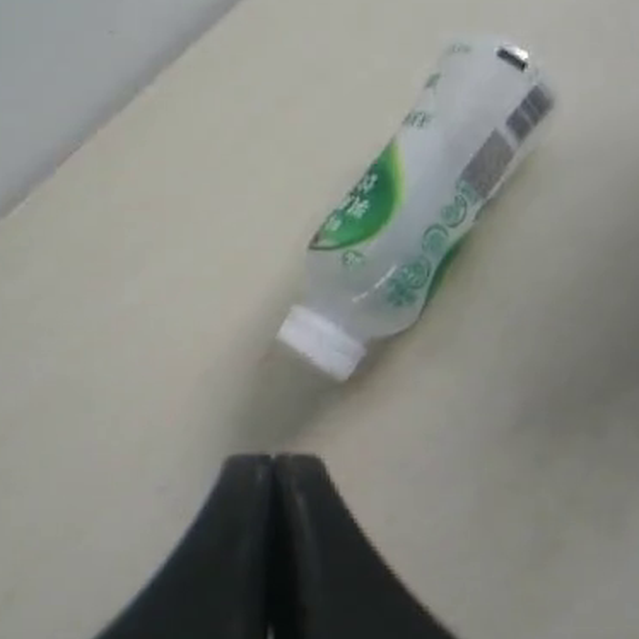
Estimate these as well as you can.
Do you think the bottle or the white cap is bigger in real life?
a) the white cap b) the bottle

b

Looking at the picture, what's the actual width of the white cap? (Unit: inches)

0.8in.

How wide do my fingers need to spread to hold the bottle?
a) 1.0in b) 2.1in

b

